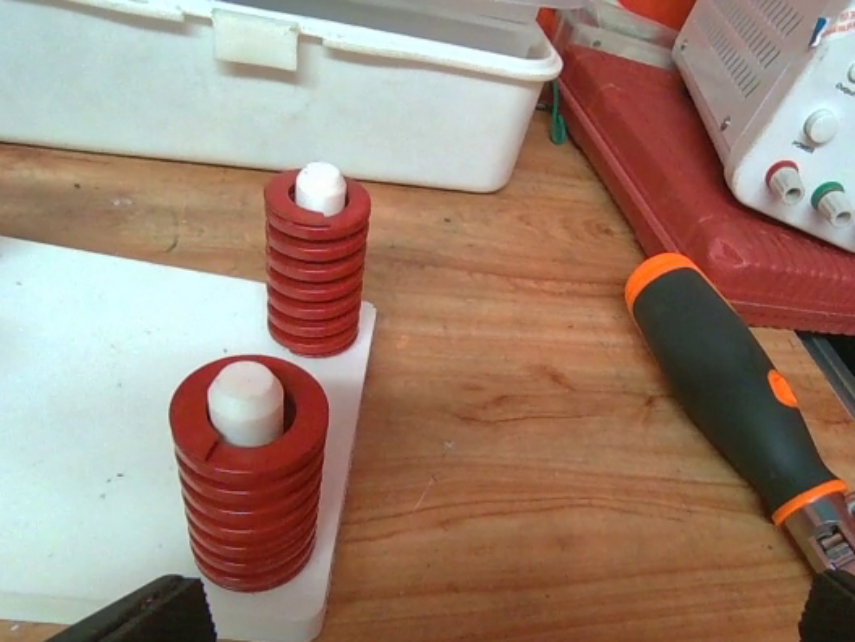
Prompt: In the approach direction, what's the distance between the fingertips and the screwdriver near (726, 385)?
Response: About 13.7 cm

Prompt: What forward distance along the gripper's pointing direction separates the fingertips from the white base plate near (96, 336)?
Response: About 10.4 cm

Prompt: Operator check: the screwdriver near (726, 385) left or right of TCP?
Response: Right

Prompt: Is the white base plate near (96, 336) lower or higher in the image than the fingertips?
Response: Higher

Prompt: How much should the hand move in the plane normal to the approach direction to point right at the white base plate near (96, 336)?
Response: 12.6 cm left, 0.0 cm up

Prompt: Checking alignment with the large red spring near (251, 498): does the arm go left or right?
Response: Left

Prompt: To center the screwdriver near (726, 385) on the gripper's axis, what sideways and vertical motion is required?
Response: 8.0 cm right, 3.1 cm down

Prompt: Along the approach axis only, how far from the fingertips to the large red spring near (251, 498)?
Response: About 2.9 cm

